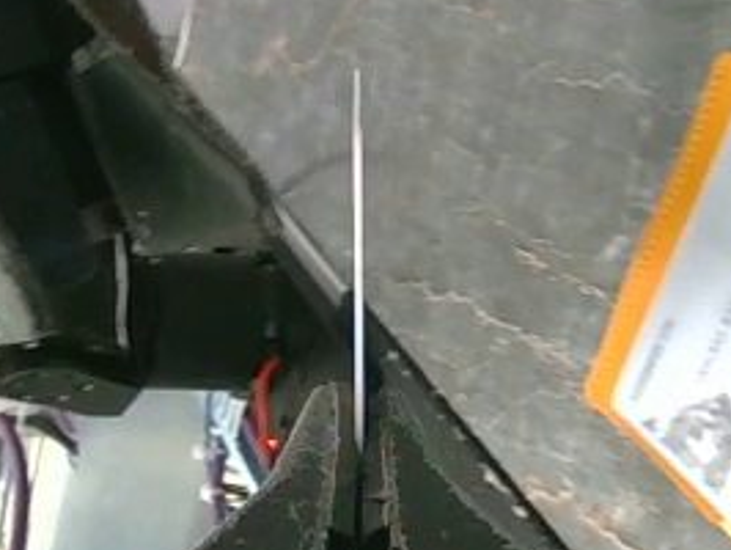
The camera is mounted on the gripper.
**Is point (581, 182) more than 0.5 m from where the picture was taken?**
No

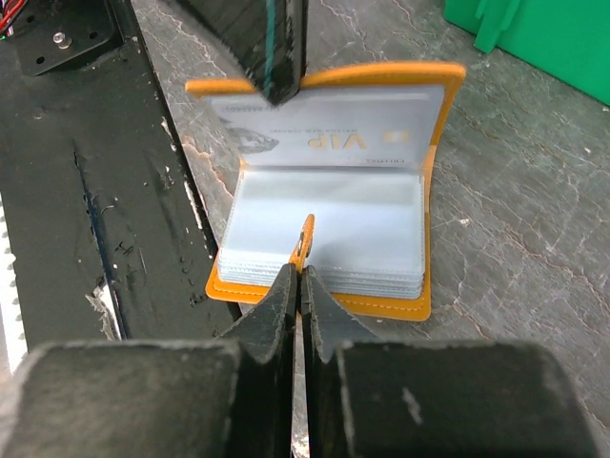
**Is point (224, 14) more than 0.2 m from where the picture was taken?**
No

